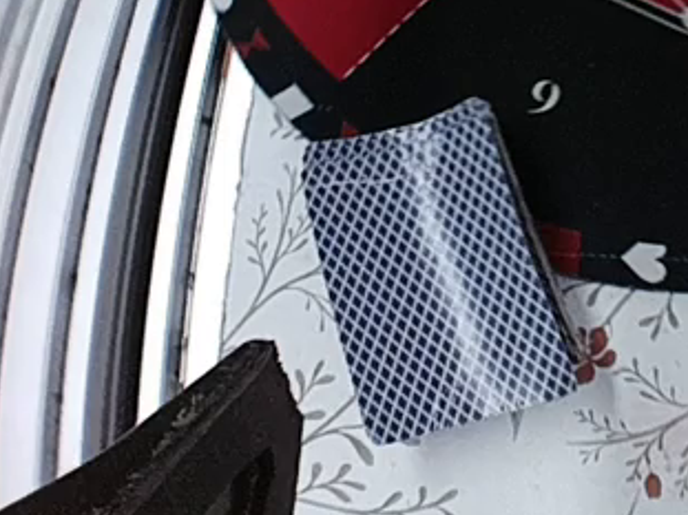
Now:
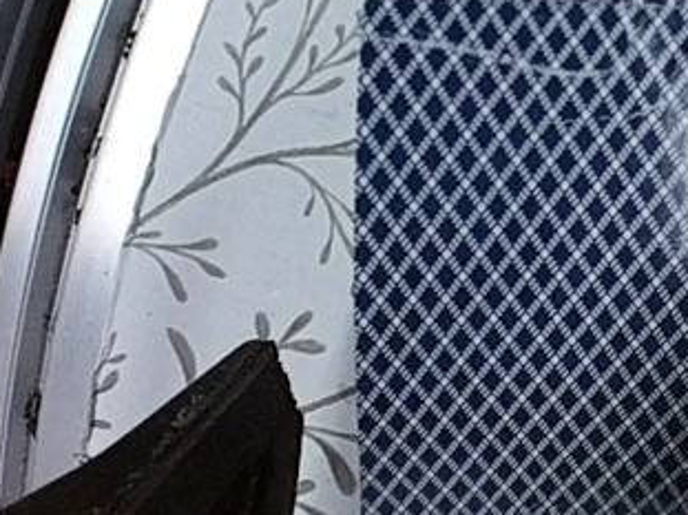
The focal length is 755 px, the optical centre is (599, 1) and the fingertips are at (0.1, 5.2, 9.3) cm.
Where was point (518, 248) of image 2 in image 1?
[390, 271]
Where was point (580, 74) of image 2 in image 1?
[382, 181]
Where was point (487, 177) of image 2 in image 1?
[366, 243]
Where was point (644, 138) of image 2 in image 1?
[416, 201]
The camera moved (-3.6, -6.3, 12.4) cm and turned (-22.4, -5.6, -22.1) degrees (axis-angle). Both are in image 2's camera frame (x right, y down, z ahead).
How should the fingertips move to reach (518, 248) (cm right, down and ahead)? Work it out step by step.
Match in image 1: (390, 271)
Lens distortion: large, but it mostly cancels out here
Without the rotation = (390, 271) rotated by (22.4, 5.6, 22.1) degrees = (448, -108)
Parallax in y = -108 - 248 = -356 px
Pixels from centre = -108 - 1 = -109 px
Depth = (focal length × move down - pixels from centre × move ahead) / parallax = (755 × (-6.3) - (-109) × 12.4) / (-356) = (-4756.5 - (-1351.6)) / (-356) = -3404.9 / (-356) = 9.6 cm
Right of the camera ≈ -1.1 cm
Down from the camera ≈ 3.3 cm
Offset = (right, down, depth) - fingertips = (-1.1, 3.3, 9.6) - (0.1, 5.2, 9.3) = (-1.2, -1.9, 0.3) cm
If I closed now, would that point be between the fingertips? maybe
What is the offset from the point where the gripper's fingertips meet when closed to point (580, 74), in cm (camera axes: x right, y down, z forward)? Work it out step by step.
Match in image 1: (382, 181)
Lens distortion: large, but it mostly cancels out here
Without the rotation = (382, 181) rotated by (22.4, 5.6, 22.1) degrees = (464, -191)
Parallax in y = -191 - 74 = -265 px
Pixels from centre = -191 - 1 = -192 px
Depth = (focal length × move down - pixels from centre × move ahead) / parallax = (755 × (-6.3) - (-192) × 12.4) / (-265) = (-4756.5 - (-2380.8)) / (-265) = -2375.7 / (-265) = 9.0 cm
Right of the camera = (x - centre x) × depth / focal length = (580 - 599) × 9.0 / 755 = -0.2 cm
Down from the camera = (y - centre y) × depth / focal length = (74 - 1) × 9.0 / 755 = 0.9 cm
Offset = (right, down, depth) - fingertips = (-0.2, 0.9, 9.0) - (0.1, 5.2, 9.3) = (-0.3, -4.3, -0.3) cm
If I closed now, would that point be between the fingertips? no
